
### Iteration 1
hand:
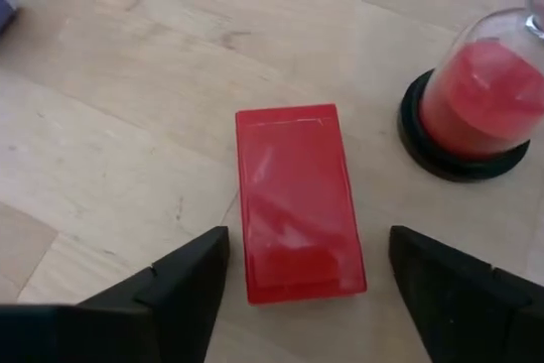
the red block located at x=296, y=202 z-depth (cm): 10

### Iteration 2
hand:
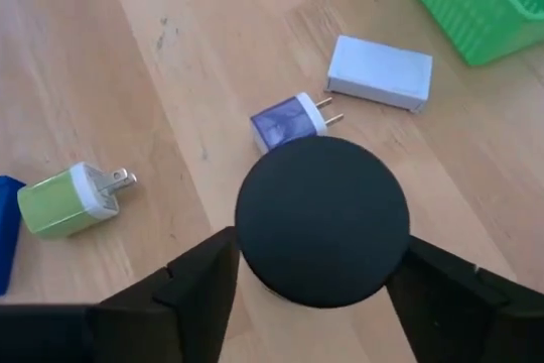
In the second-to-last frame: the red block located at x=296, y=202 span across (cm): 3
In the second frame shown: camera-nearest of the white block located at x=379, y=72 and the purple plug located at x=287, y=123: purple plug
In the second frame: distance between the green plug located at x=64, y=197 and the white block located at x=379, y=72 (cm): 19
